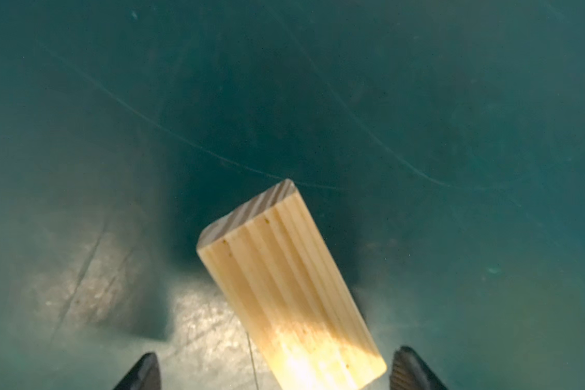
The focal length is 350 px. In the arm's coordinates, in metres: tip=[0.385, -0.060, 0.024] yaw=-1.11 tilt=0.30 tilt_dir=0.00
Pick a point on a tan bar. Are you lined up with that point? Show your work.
Tan bar: at (287, 291)
Going straight down, the gripper lands at: (271, 368)
Gap right in the picture ≈ 0.005 m
Gap up in the picture ≈ 0.021 m
Picture right, in the arm's axes = (cos(yaw), sin(yaw)) = (cos(-1.11), sin(-1.11)) = (0.445, -0.896)
Picture up, in the arm's axes = (-sin(yaw), cos(yaw)) = (0.896, 0.445)
Move = gap right × picture right + gap up × picture up = 0.005 × (0.445, -0.896) + 0.021 × (0.896, 0.445) = (0.021, 0.005) m
New position = tip + move = (0.385, -0.060) + (0.021, 0.005) = (0.406, -0.055) m
Length of the move = √(0.021² + 0.005²) = 0.022 m
Lined up (within 0.02 m)? 0.022 ≥ 0.02, so no
